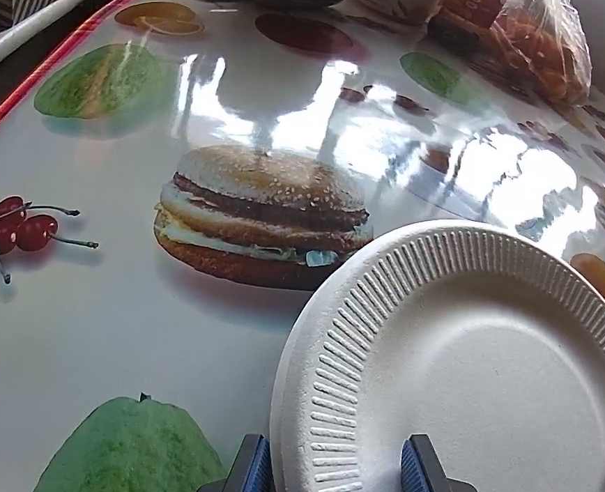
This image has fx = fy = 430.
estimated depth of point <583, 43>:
0.424 metres
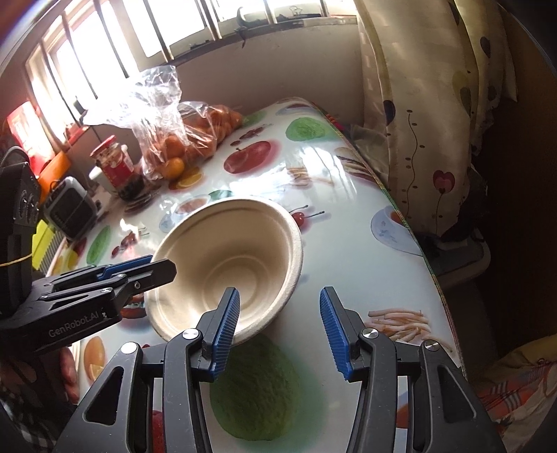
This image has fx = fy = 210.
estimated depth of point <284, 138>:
0.317 metres
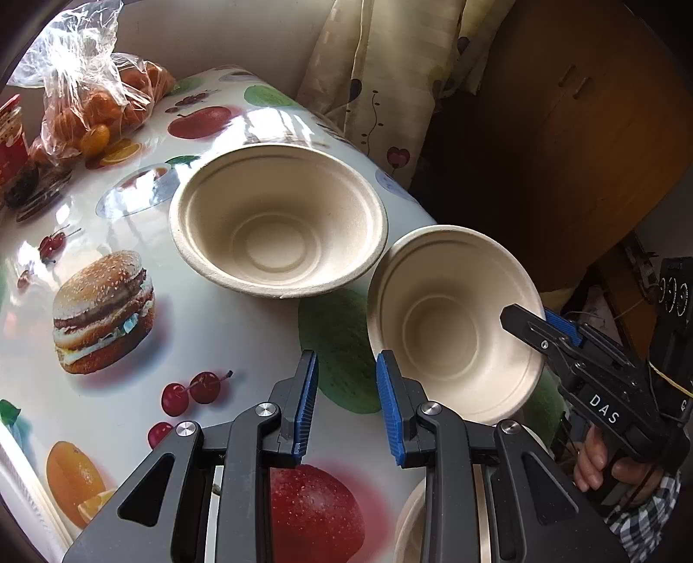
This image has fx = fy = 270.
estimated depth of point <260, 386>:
0.140 metres
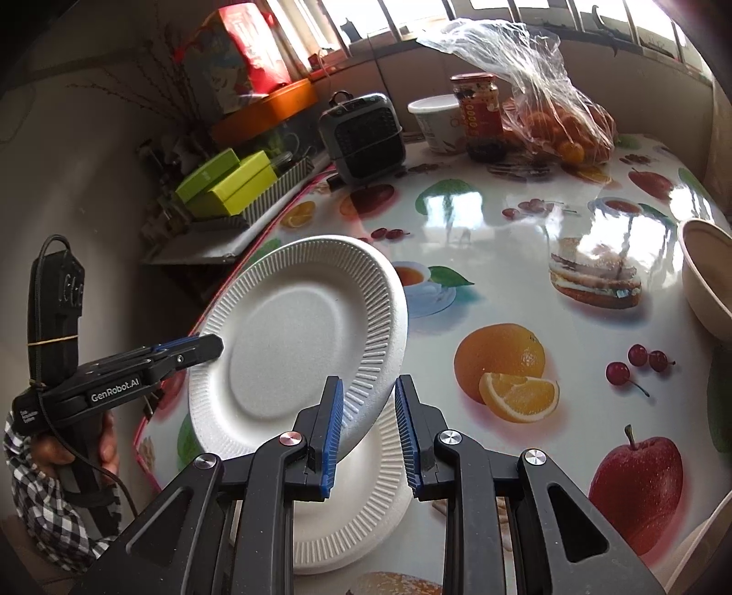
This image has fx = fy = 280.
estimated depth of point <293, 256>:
0.196 metres
